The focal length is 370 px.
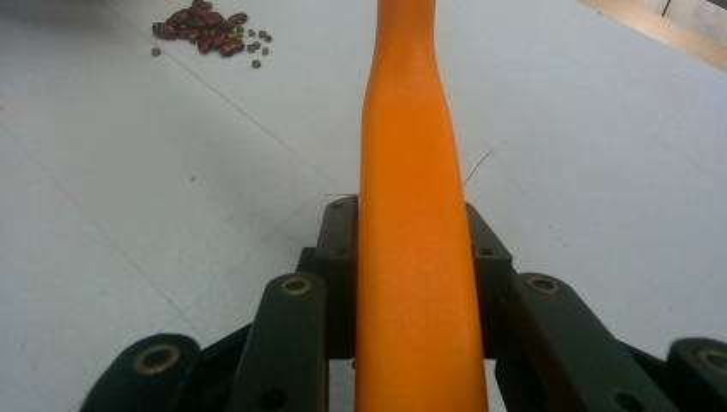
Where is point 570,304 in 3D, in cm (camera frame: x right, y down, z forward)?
(3.7, 1.8, 6.6)

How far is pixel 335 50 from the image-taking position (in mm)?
250

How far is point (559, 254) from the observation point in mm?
191

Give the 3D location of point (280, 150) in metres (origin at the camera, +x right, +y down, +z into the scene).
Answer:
(-0.045, -0.030, 0.202)

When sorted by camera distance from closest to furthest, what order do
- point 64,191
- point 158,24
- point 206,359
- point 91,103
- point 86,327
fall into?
point 206,359 < point 86,327 < point 64,191 < point 91,103 < point 158,24

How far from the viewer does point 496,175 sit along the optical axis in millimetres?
213

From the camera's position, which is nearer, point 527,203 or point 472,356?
point 472,356

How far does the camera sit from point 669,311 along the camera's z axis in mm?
182

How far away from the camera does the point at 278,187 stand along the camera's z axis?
19.0cm

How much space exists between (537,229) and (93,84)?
0.843 feet

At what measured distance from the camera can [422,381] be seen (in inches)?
2.48

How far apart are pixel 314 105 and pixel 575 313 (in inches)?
7.41

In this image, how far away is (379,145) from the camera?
0.089m

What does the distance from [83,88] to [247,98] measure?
89mm

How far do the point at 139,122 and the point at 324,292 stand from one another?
18.1 cm

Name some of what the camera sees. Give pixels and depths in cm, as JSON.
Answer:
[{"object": "beans", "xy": [206, 33], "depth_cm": 23.6}, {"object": "handle", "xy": [412, 172], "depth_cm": 8.5}]

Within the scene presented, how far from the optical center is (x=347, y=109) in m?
0.224

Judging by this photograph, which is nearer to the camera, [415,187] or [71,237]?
[415,187]
